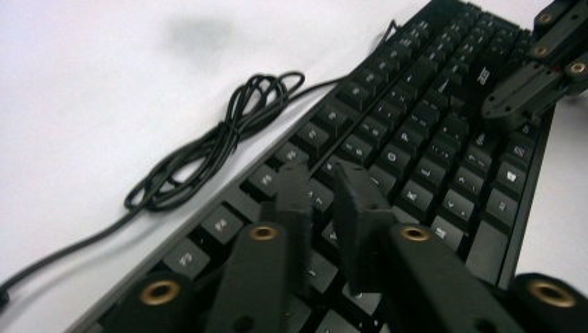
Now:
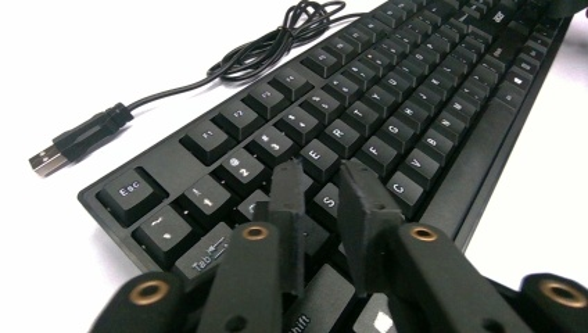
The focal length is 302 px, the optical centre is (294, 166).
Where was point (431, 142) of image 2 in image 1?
hidden
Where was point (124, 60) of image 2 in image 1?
[21, 187]
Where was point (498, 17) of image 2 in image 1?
[483, 76]
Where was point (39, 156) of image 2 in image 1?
out of view
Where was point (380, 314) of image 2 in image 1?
out of view
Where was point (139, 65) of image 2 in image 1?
[41, 194]
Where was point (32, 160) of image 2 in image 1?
out of view
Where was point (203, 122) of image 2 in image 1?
[95, 325]
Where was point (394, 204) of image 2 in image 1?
on the gripper
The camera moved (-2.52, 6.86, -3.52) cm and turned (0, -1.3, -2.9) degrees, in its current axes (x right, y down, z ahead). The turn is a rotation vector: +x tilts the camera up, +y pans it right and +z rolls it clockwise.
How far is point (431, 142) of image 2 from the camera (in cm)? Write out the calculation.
In image 1: hidden, so can't triangulate
Depth by eye: about 15.3 cm
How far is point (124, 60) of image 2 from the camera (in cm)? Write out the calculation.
In image 1: (21, 187)
Lens distortion: small
Corrected for the turn = (21, 187) rotated by (0, 1.3, 2.9) degrees = (33, 173)
Disparity in y = 173 - 60 = 113 px
Pixels from centre = 173 - 166 = 7 px
Depth = (focal length * move down - pixels from centre * move ahead) / disparity = (302 * 6.86 - 7 * (-3.52)) / 113 = (2071.72 - (-24.64)) / 113 = 2096.36 / 113 = 18.6 cm
